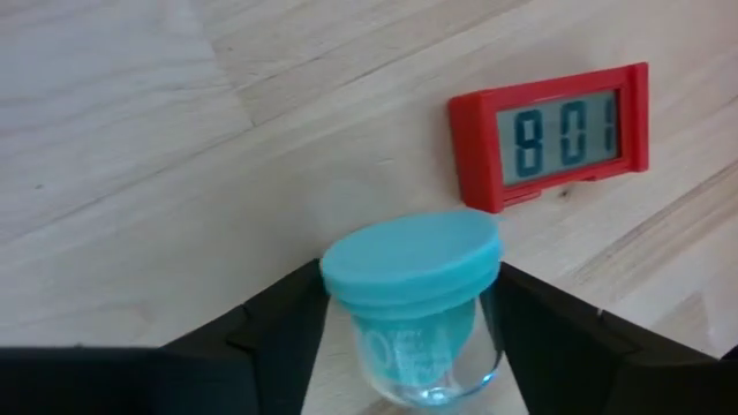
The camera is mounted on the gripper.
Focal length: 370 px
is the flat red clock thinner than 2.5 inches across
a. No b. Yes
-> b
